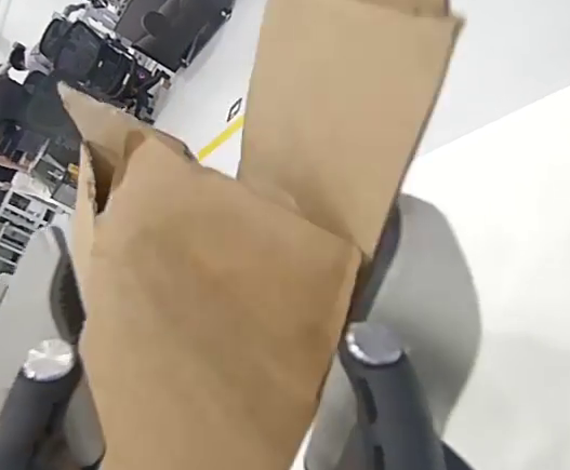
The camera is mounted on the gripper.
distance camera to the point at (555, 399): 25 centimeters
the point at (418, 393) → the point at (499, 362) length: 22 centimeters
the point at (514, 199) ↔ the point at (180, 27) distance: 365 centimeters
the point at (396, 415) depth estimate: 7 centimeters
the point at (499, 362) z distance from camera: 28 centimeters
